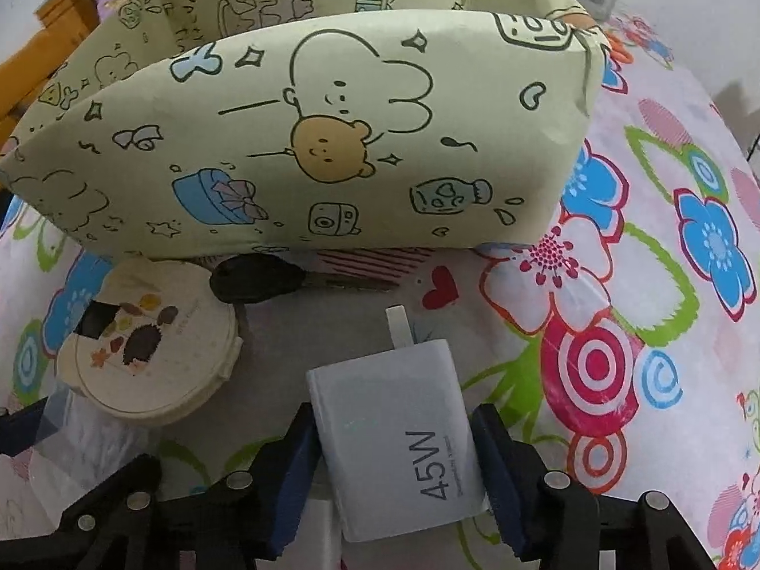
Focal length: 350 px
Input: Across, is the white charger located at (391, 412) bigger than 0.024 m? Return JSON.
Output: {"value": true}
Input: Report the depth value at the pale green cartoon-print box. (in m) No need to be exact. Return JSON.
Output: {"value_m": 0.06}
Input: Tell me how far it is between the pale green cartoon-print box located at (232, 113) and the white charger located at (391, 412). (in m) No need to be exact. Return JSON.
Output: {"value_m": 0.09}
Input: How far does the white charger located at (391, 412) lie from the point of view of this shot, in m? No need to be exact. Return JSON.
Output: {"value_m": 0.10}
